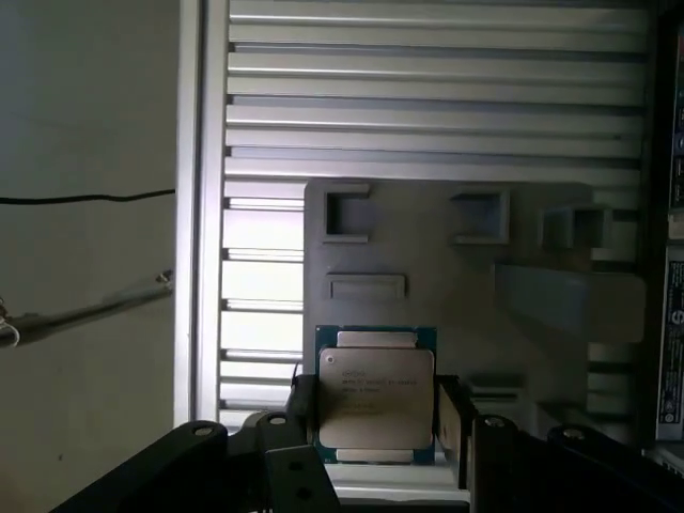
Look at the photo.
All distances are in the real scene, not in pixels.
- Please determine how far apart pixel (343, 309) and pixel (37, 424) are. No need to be exact.
- Roughly 133 centimetres.
- Point to the cpu. Write "unknown" for anything that's not in the picture.
- (376, 398)
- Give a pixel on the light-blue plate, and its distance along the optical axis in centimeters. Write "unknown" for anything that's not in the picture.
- unknown
